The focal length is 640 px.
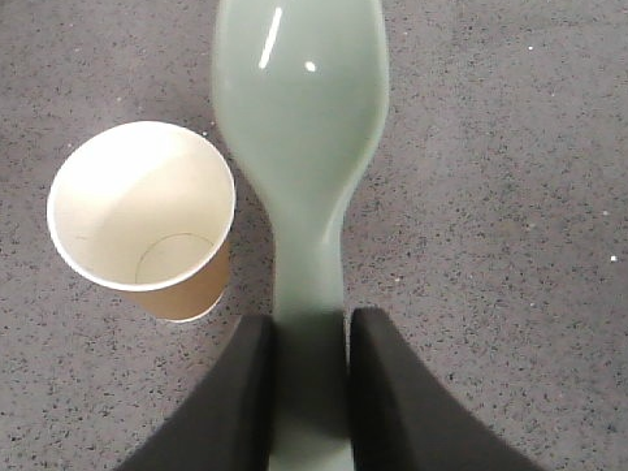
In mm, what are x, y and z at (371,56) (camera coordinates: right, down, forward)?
(14, -44, 157)

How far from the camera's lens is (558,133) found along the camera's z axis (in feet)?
1.557

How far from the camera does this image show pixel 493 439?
7.9cm

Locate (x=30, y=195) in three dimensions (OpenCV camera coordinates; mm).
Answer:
(-196, -28, 442)

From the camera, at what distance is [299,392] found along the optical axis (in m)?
0.111

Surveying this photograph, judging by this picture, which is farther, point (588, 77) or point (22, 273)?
point (588, 77)

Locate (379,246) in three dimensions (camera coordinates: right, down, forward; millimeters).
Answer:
(44, 7, 436)

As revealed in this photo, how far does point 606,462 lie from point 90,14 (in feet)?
1.568

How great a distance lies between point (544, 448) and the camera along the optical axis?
0.391m

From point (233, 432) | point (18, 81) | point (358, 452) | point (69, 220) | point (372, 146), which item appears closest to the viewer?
point (233, 432)

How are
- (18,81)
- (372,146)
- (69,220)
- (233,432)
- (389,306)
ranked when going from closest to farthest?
(233,432) → (372,146) → (69,220) → (389,306) → (18,81)

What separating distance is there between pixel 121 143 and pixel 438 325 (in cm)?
22.7

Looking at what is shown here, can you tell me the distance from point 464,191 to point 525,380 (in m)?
0.132

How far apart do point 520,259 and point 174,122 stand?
26.2 cm

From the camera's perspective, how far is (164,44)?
0.490 m

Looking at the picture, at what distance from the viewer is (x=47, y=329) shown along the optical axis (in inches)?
16.07

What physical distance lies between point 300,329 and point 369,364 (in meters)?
0.021

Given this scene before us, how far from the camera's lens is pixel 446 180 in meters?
0.457

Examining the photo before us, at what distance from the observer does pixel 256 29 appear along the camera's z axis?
16.1 cm

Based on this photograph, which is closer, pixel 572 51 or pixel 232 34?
pixel 232 34

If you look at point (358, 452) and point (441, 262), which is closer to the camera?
point (358, 452)

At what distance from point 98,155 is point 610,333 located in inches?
13.01

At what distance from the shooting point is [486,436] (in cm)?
7.9
